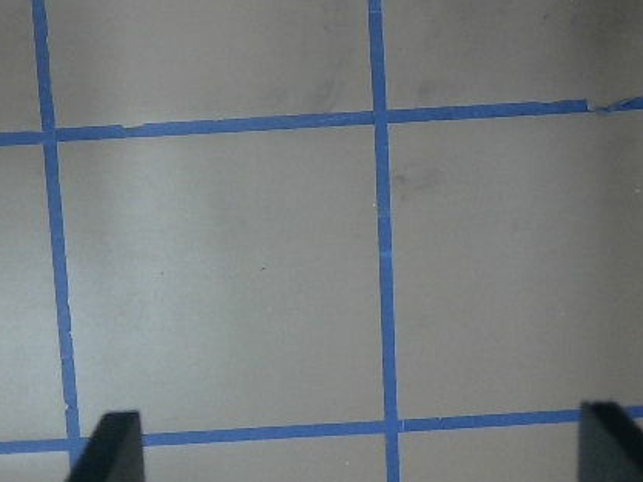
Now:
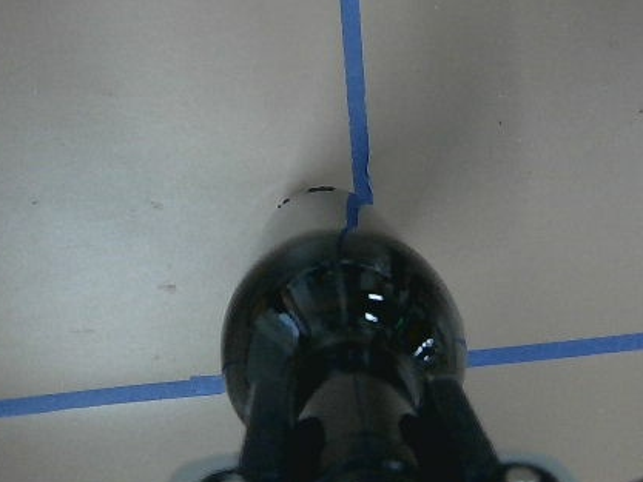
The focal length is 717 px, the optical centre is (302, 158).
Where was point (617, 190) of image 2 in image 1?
[247, 322]
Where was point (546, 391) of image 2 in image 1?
[201, 465]
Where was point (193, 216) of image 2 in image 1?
out of view
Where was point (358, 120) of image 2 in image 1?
[61, 267]
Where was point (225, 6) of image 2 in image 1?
out of view
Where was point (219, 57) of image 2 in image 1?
out of view
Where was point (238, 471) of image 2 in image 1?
on the gripper
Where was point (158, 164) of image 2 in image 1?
out of view
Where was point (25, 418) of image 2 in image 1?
out of view
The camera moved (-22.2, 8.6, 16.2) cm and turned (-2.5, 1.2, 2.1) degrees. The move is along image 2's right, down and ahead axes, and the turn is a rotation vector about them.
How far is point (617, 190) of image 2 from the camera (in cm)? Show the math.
In image 1: (247, 322)
Lens distortion: small
With the camera's turn undone = (247, 322) rotated by (2.5, -1.2, -2.1) degrees = (238, 292)
Disparity in x = 238 - 617 = -379 px
Pixels from centre = 238 - 302 = -64 px
Depth = (focal length × move right - pixels from centre × move ahead) / disparity = (717 × (-22.2) - (-64) × 16.2) / (-379) = (-15917.4 - (-1036.8)) / (-379) = -14880.6 / (-379) = 39.3 cm
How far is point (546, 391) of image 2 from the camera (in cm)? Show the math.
In image 1: (201, 465)
Lens distortion: small
With the camera's turn undone = (201, 465) rotated by (2.5, -1.2, -2.1) degrees = (198, 433)
Disparity in x = 198 - 546 = -348 px
Pixels from centre = 198 - 302 = -104 px
Depth = (focal length × move right - pixels from centre × move ahead) / disparity = (717 × (-22.2) - (-104) × 16.2) / (-348) = (-15917.4 - (-1684.8)) / (-348) = -14232.6 / (-348) = 40.9 cm
